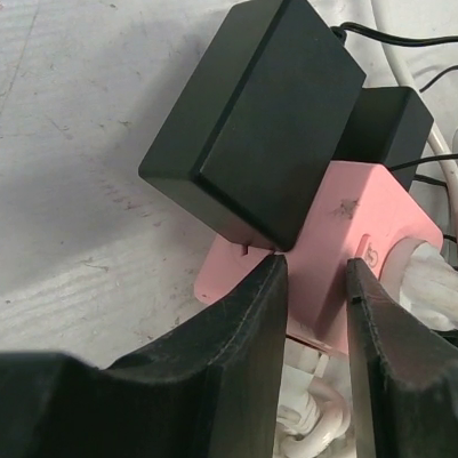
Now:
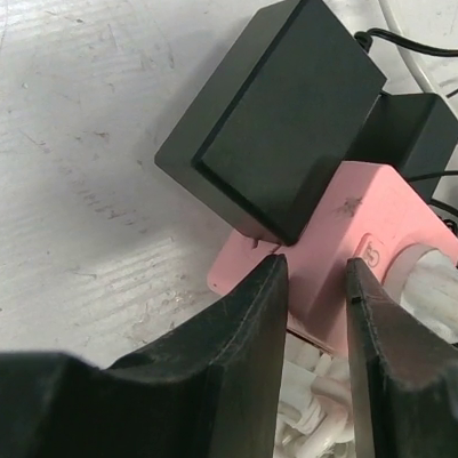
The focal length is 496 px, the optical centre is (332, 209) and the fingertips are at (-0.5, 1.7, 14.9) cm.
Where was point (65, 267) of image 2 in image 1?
[78, 259]
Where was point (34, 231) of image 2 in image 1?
[50, 219]
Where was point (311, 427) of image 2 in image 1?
[309, 426]
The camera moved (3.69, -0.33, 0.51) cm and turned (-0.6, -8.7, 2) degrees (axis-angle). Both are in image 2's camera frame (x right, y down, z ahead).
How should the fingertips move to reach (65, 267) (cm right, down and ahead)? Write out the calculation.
Same point in image 1: (78, 259)
Lens distortion: small
Corrected for the turn = (78, 259) rotated by (0.6, 8.7, -2) degrees = (169, 258)
Shift in x = 169 - 65 = 104 px
Pixels from centre = 169 - 332 = -163 px
Depth = (focal length * move right - pixels from centre * move ahead) / shift = (496 * 3.69 - (-163) * 0.51) / 104 = (1830.24 - (-83.13)) / 104 = 1913.37 / 104 = 18.4 cm
Right of the camera = (x - centre x) * depth / focal length = (65 - 332) * 18.4 / 496 = -9.9 cm
Down from the camera = (y - centre y) * depth / focal length = (267 - 209) * 18.4 / 496 = 2.2 cm
From the fingertips = (right, down, depth) - fingertips = (-9.9, 2.2, 18.4) - (-0.5, 1.7, 14.9) = (-9.4, 0.5, 3.5) cm
Between the fingers? no
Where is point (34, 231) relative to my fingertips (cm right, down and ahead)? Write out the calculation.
Same point in image 1: (50, 219)
Lens distortion: small
Corrected for the turn = (50, 219) rotated by (0.6, 8.7, -2) degrees = (143, 221)
Shift in x = 143 - 34 = 109 px
Pixels from centre = 143 - 332 = -189 px
Depth = (focal length * move right - pixels from centre * move ahead) / shift = (496 * 3.69 - (-189) * 0.51) / 109 = (1830.24 - (-96.39)) / 109 = 1926.63 / 109 = 17.7 cm
Right of the camera = (x - centre x) * depth / focal length = (34 - 332) * 17.7 / 496 = -10.6 cm
Down from the camera = (y - centre y) * depth / focal length = (231 - 209) * 17.7 / 496 = 0.8 cm
From the fingertips = (right, down, depth) - fingertips = (-10.6, 0.8, 17.7) - (-0.5, 1.7, 14.9) = (-10.1, -0.9, 2.8) cm
Between the fingers? no
